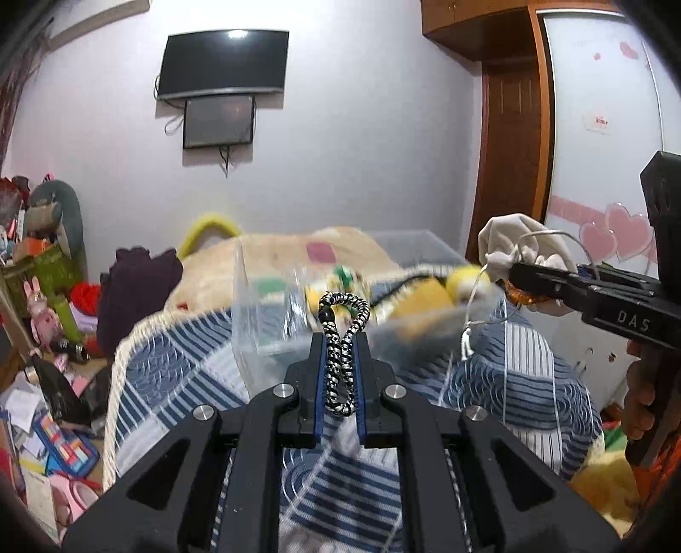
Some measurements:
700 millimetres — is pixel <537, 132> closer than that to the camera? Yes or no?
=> No
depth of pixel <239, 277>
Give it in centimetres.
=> 23.5 centimetres
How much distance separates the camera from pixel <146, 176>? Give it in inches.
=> 42.4 inches
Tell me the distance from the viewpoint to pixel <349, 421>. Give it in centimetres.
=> 19.0 centimetres
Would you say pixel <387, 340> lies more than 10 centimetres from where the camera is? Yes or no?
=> Yes
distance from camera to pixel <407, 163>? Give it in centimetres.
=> 174.6 centimetres
